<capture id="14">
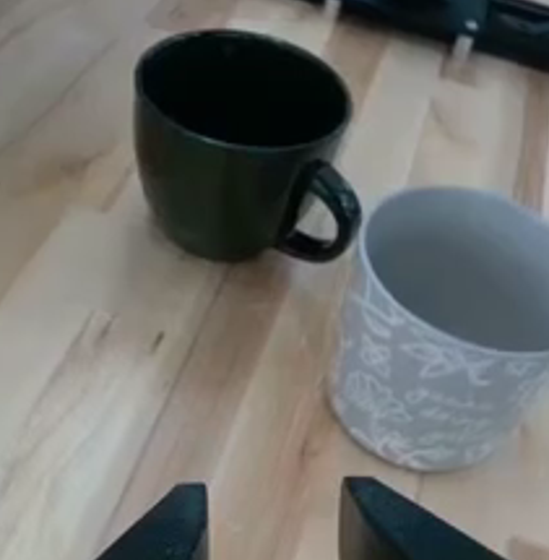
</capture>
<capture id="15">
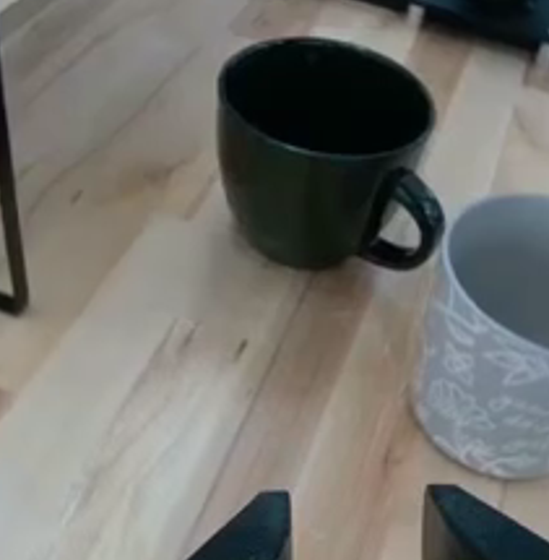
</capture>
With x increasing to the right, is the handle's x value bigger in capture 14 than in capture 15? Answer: No.
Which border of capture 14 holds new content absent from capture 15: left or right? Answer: Right.
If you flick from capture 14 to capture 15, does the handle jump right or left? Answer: Right.
